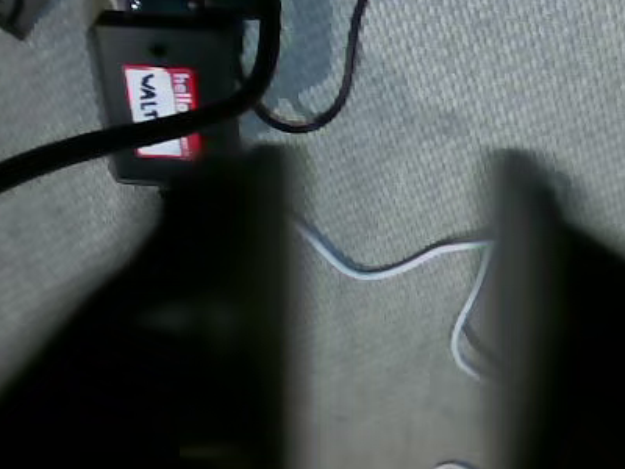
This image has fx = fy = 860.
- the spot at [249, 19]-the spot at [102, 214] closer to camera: spot at [249, 19]
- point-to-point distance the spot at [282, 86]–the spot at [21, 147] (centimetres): 20.0
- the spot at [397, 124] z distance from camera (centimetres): 62.8
